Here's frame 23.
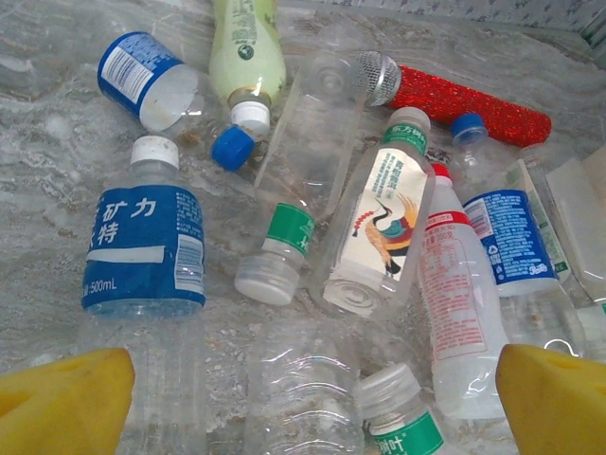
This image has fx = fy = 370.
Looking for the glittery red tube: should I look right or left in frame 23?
right

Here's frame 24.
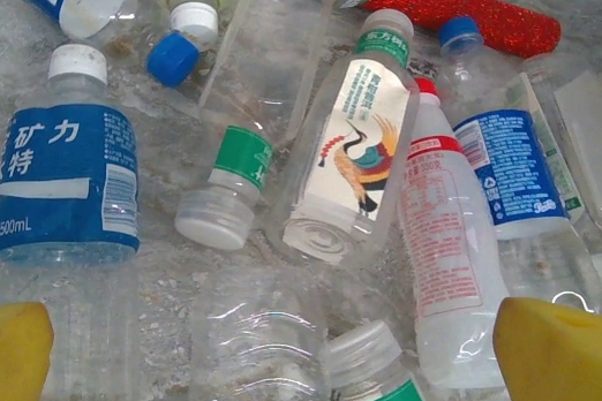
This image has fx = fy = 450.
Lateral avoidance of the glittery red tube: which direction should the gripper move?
left

